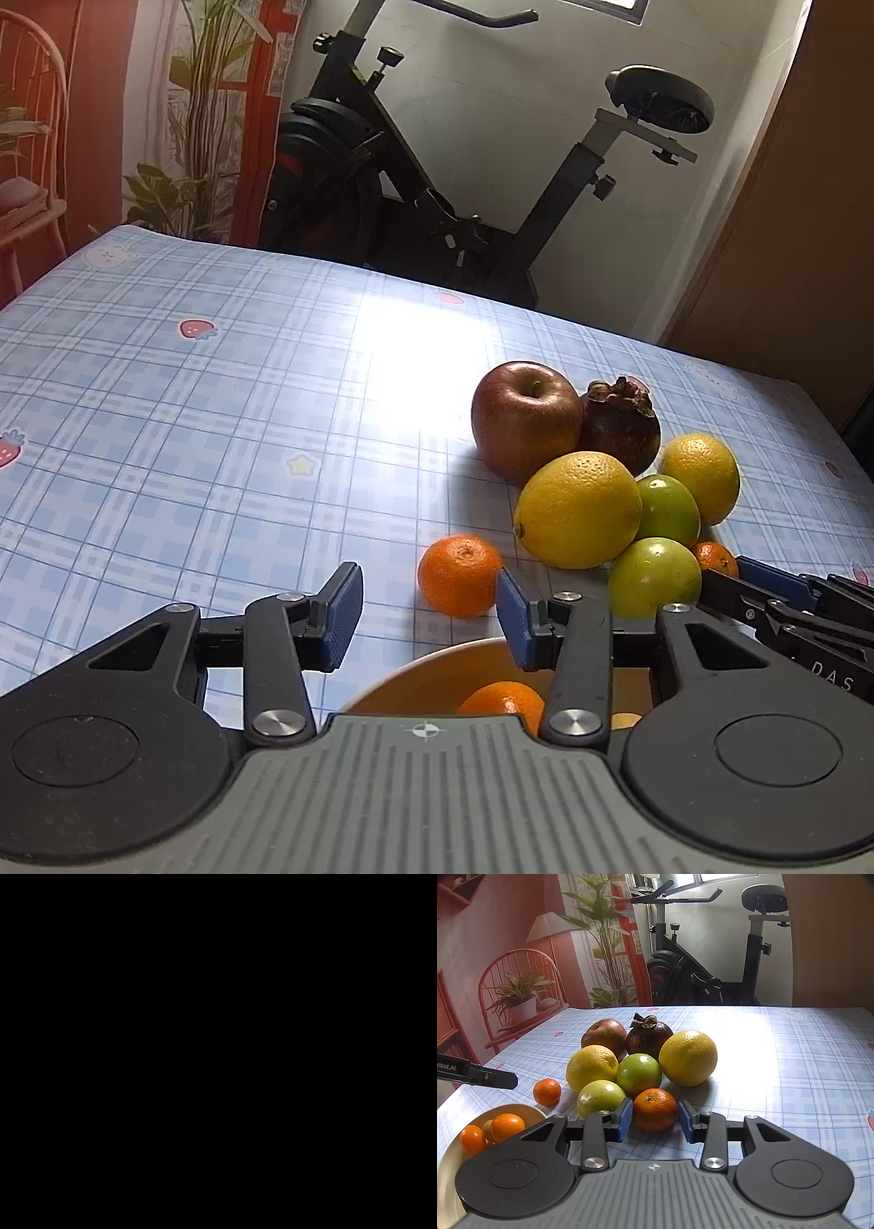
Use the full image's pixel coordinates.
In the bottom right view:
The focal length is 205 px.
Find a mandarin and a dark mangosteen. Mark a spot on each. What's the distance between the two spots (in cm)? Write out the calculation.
Mandarin: at (654, 1109), depth ≈ 13.6 cm
Dark mangosteen: at (649, 1036), depth ≈ 22.7 cm
Offset across the image ≈ 5.8 cm
Depth offset = 22.7 − 13.6 = 9.1 cm
Total distance = √(offset across the image² + depth offset²) = √(5.8² + 9.1²) = 10.8 cm
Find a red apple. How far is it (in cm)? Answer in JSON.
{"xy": [605, 1035], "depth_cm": 24.2}
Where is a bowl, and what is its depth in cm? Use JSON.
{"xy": [530, 1111], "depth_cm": 18.1}
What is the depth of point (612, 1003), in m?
1.058
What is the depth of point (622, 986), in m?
1.062
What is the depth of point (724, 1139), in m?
0.071
